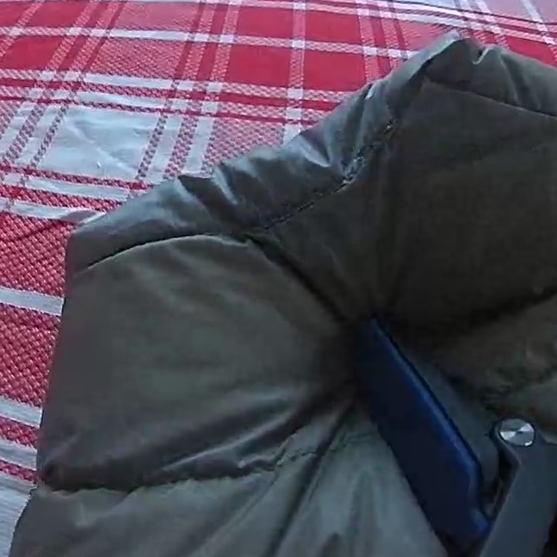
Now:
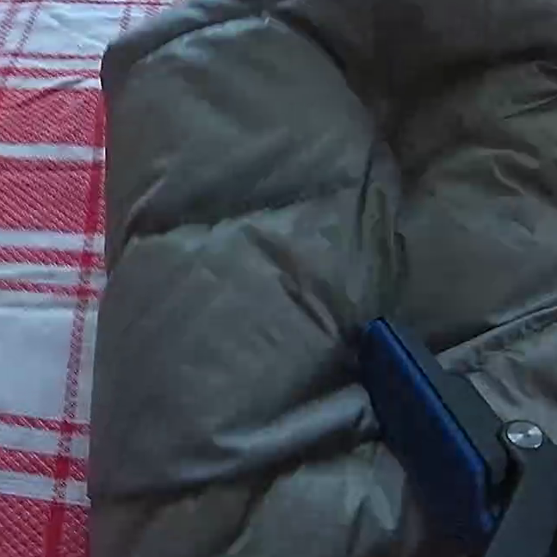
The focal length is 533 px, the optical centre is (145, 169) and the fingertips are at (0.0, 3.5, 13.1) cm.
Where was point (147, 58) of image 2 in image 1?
[104, 264]
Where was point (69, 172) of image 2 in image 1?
[54, 331]
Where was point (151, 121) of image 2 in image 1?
[88, 351]
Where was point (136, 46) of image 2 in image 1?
[96, 244]
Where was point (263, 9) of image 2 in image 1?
[239, 230]
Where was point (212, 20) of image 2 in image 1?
[182, 229]
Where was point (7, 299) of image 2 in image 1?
out of view
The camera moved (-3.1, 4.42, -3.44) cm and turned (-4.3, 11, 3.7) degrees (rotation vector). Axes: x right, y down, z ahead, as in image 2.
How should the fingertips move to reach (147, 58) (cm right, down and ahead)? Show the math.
Match in image 1: (104, 264)
Lens distortion: small
Corrected for the turn = (104, 264) rotated by (4.3, -11, -3.7) degrees = (4, 231)
Parallax in y = 231 - 58 = 173 px
Pixels from centre = 231 - 169 = 62 px
Depth = (focal length · move down - pixels from centre · move ahead) / parallax = (533 · 4.42 - 62 · (-3.44)) / 173 = (2355.86 - (-213.28)) / 173 = 2569.14 / 173 = 14.9 cm
Right of the camera = (x - centre x) · depth / focal length = (147 - 145) · 14.9 / 533 = 0.1 cm
Down from the camera = (y - centre y) · depth / focal length = (58 - 169) · 14.9 / 533 = -3.1 cm
From the fingertips = (right, down, depth) - fingertips = (0.1, -3.1, 14.9) - (0.0, 3.5, 13.1) = (0.1, -6.6, 1.8) cm
Between the fingers? no
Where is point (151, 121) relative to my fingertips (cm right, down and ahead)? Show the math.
Match in image 1: (88, 351)
Lens distortion: small
Corrected for the turn = (88, 351) rotated by (4.3, -11, -3.7) degrees = (-5, 320)
Parallax in y = 320 - 121 = 199 px
Pixels from centre = 320 - 169 = 151 px
Depth = (focal length · move down - pixels from centre · move ahead) / parallax = (533 · 4.42 - 151 · (-3.44)) / 199 = (2355.86 - (-519.44)) / 199 = 2875.3 / 199 = 14.4 cm
Right of the camera = (x - centre x) · depth / focal length = (151 - 145) · 14.4 / 533 = 0.2 cm
Down from the camera = (y - centre y) · depth / focal length = (121 - 169) · 14.4 / 533 = -1.3 cm
From the fingertips = (right, down, depth) - fingertips = (0.2, -1.3, 14.4) - (0.0, 3.5, 13.1) = (0.2, -4.8, 1.3) cm
Between the fingers? no
